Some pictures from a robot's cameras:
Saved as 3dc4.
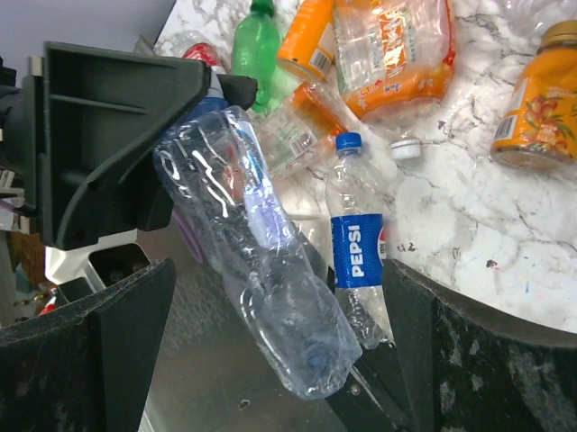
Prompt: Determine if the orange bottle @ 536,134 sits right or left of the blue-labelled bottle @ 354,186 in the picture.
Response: right

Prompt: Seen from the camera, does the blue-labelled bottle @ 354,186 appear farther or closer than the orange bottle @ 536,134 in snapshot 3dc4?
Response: farther

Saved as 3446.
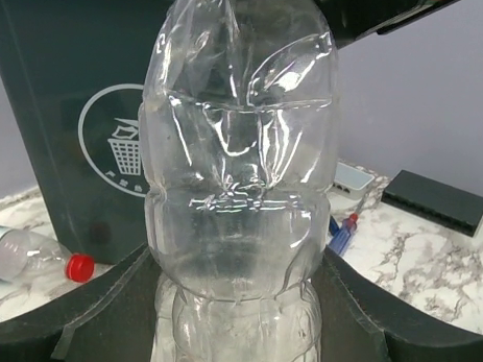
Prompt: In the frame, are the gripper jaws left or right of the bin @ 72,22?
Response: right

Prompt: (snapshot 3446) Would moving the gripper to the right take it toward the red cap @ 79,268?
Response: no

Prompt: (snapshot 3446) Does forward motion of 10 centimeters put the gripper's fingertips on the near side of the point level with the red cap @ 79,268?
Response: yes

